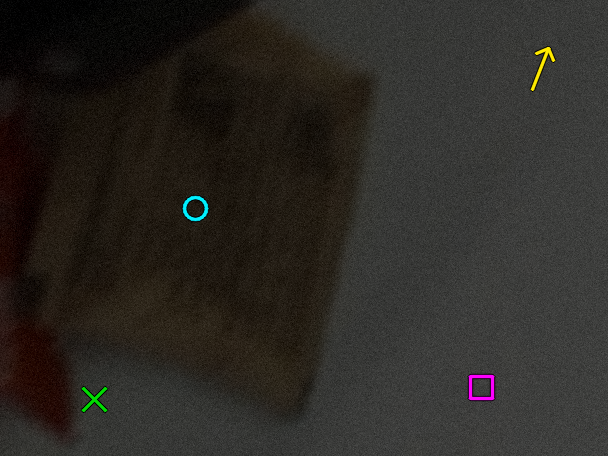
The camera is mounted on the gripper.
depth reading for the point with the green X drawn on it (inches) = 7
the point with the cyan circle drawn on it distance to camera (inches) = 7
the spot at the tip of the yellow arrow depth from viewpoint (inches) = 8
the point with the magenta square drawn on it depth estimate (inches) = 7
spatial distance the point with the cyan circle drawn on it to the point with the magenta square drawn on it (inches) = 2
